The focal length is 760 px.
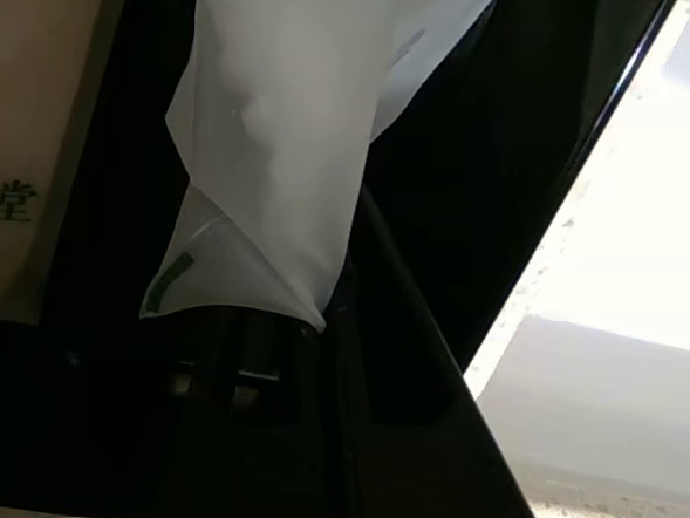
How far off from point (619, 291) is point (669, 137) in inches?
2.90

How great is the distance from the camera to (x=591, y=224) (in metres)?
0.365

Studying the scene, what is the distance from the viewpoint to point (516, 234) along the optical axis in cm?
13.2

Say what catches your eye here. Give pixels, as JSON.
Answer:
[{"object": "plain white packet", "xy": [335, 32]}]

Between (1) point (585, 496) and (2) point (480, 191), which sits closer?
(2) point (480, 191)

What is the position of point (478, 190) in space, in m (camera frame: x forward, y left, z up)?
(0.137, -0.022, 0.012)

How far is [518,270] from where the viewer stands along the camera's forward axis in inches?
5.18

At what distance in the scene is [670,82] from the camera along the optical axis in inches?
13.97

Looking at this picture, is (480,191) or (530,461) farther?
(530,461)

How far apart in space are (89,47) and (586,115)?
8.1 centimetres

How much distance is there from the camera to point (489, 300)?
13.4 centimetres

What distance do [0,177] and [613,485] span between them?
0.219m

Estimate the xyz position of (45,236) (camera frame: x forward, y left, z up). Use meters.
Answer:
(0.141, 0.058, 0.004)

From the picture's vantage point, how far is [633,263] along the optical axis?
37.9 centimetres

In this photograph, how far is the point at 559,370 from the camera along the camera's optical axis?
0.330m

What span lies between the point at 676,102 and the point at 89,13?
12.04 inches

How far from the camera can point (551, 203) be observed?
12.8 cm

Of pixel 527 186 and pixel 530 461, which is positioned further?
pixel 530 461
